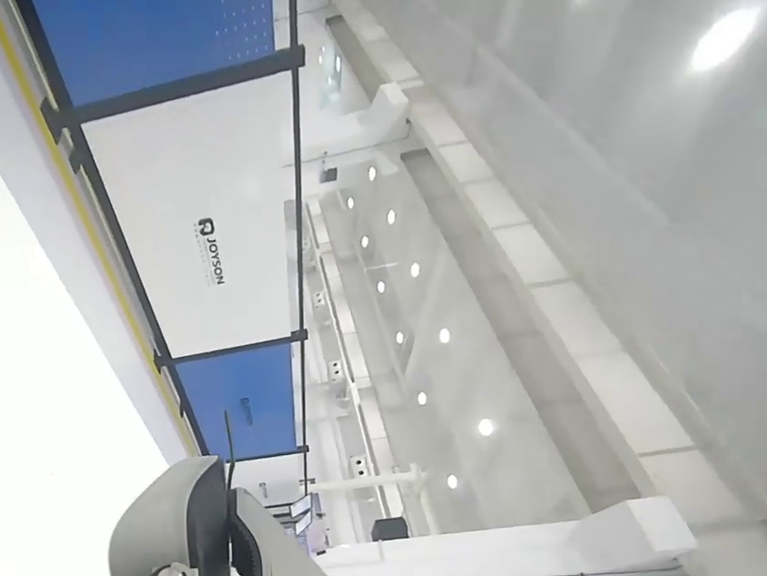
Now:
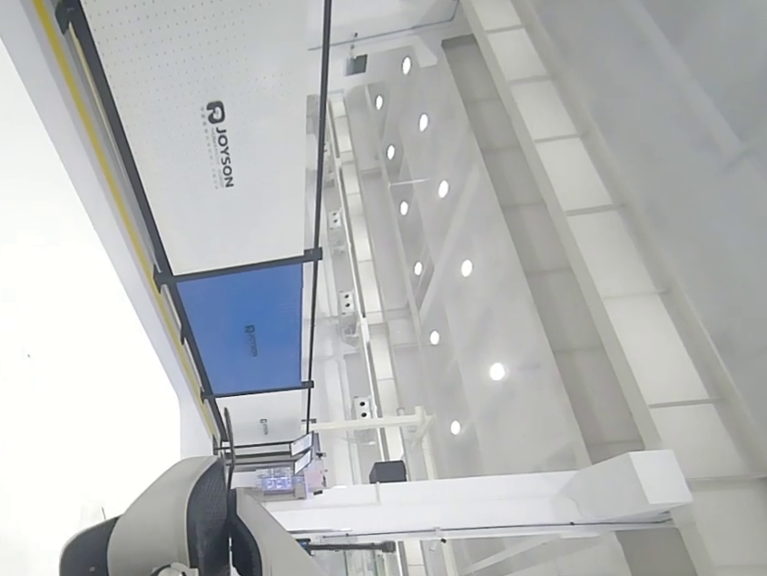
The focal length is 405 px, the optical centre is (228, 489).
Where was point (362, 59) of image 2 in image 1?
[332, 171]
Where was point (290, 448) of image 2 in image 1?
[290, 510]
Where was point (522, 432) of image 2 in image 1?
[518, 484]
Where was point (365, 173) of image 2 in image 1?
[343, 259]
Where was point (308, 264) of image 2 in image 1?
[295, 343]
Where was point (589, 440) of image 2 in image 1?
[585, 489]
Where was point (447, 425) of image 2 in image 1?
[443, 480]
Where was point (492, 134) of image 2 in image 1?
[453, 222]
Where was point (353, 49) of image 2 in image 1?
[324, 164]
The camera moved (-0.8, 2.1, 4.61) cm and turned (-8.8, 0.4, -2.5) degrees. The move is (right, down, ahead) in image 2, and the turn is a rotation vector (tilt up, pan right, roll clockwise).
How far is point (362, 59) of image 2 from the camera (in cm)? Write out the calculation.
In image 1: (332, 171)
Lens distortion: small
With the camera's turn undone = (332, 171) rotated by (8.8, -0.4, 2.5) degrees = (362, 62)
Disparity in y = 62 - 59 = 3 px, too small to triangulate
Depth by eye ≈ 480.5 cm
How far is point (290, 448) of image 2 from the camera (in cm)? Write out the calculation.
In image 1: (290, 510)
Lens distortion: small
With the camera's turn undone = (290, 510) rotated by (8.8, -0.4, 2.5) degrees = (288, 450)
Disparity in x = 288 - 290 = -2 px, too small to triangulate
Depth by eye ≈ 394.6 cm
